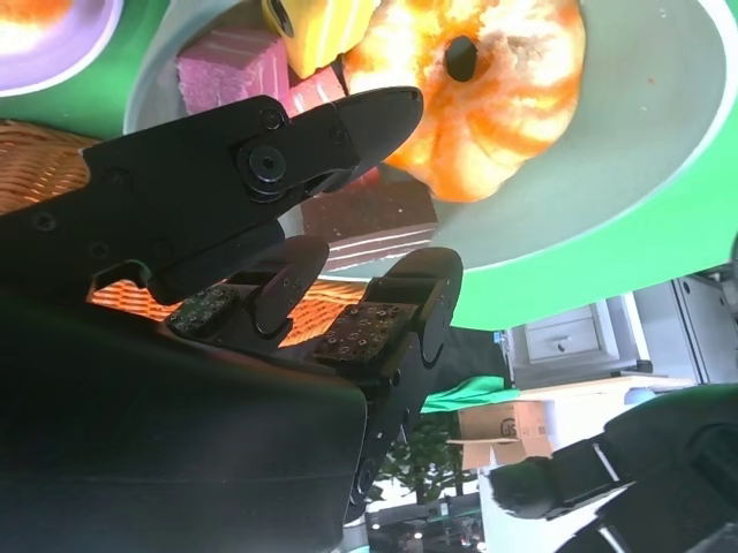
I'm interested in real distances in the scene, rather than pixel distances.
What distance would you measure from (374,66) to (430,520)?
236.48 inches

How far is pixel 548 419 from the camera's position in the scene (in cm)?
253.7

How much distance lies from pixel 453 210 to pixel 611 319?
2.151 metres

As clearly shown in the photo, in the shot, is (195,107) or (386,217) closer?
(195,107)

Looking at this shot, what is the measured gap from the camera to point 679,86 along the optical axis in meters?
0.152

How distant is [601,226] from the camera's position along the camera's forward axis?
0.701 feet

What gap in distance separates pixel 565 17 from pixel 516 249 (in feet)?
0.369

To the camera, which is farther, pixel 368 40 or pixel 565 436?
pixel 565 436

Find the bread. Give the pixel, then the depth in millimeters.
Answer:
[496,93], 193 millimeters

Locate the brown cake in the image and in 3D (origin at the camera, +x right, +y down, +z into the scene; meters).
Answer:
(369, 225), at (-0.002, -0.024, 0.216)

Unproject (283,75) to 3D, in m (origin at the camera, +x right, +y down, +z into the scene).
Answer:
(-0.037, -0.082, 0.182)

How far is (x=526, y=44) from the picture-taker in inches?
7.20

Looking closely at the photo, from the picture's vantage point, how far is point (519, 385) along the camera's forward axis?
239.3cm

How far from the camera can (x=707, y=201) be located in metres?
0.412

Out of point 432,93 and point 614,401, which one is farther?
point 614,401

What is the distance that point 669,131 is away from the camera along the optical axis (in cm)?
16.7

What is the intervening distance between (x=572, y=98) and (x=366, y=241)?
112 millimetres

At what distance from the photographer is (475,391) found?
4.046ft

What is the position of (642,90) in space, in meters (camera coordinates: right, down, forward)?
(0.105, -0.073, 0.174)
